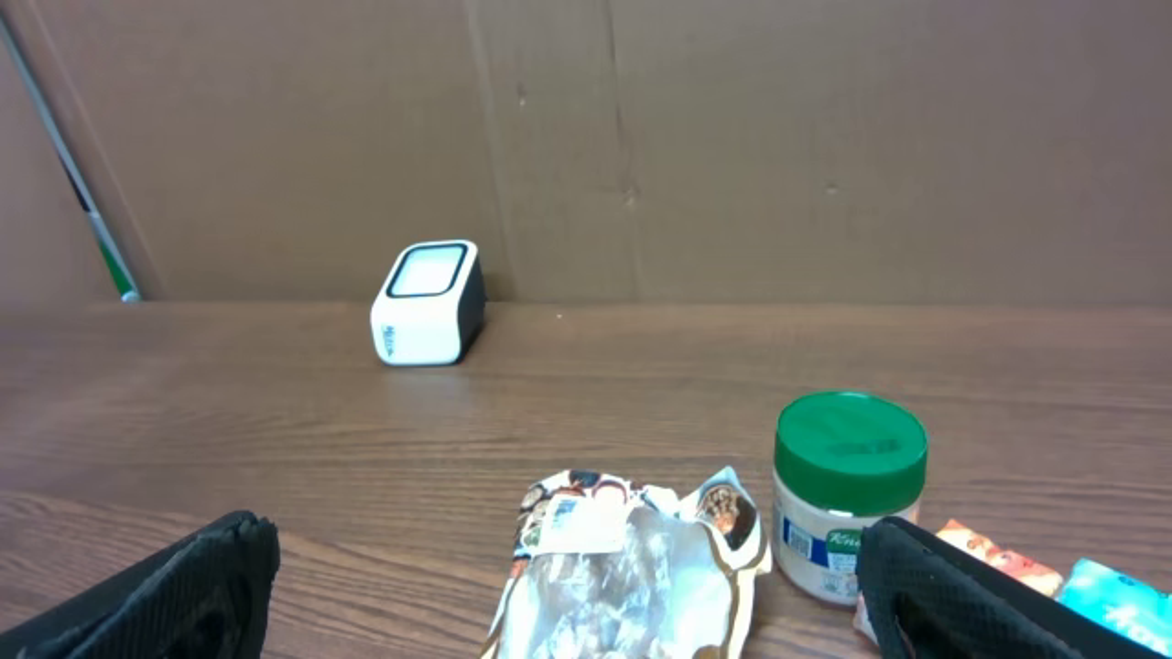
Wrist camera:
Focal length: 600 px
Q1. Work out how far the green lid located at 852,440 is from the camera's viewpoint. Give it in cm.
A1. That's 26.9 centimeters.

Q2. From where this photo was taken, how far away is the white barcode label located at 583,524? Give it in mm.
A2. 308 millimeters.

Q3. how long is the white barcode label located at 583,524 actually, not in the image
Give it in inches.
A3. 1.8 inches, roughly.

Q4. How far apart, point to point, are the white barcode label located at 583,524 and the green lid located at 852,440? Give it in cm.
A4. Roughly 13.8 centimeters.

